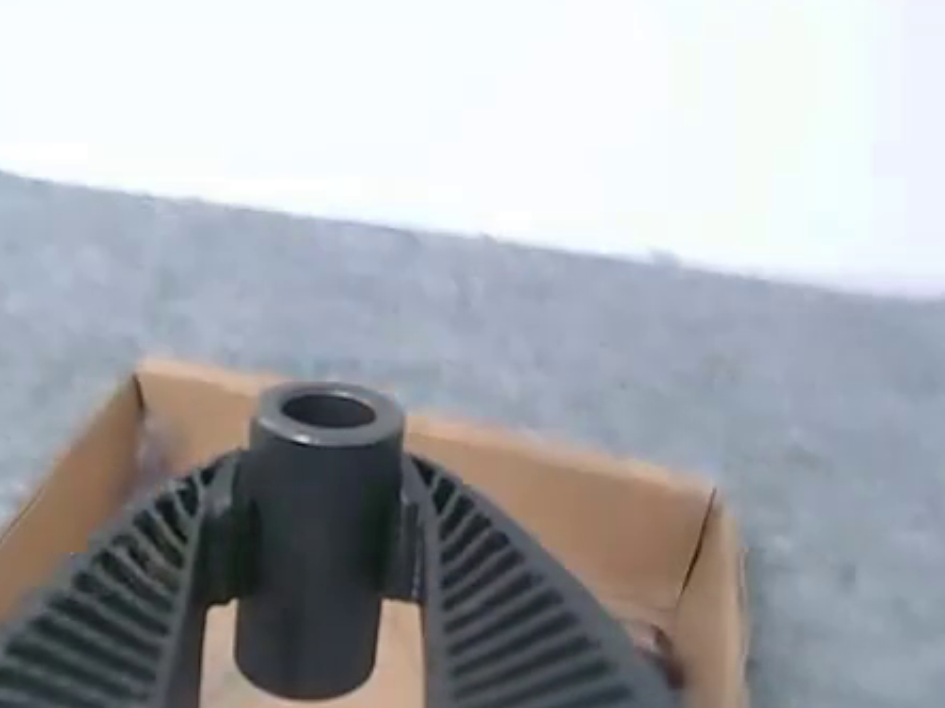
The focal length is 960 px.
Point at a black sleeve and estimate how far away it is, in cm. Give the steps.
Position in the image: (314, 602)
Opposite edges: (314, 699), (332, 384)
Span in the image = √((332 - 314)² + (699 - 384)²) = 316 px
Actual span ≈ 3.9 cm
Distance = focal length · actual span / span in the image = 960 · 3.9 / 316 = 11.8 cm
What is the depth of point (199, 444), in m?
0.261
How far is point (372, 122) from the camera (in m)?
0.365
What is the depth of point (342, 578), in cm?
11.5
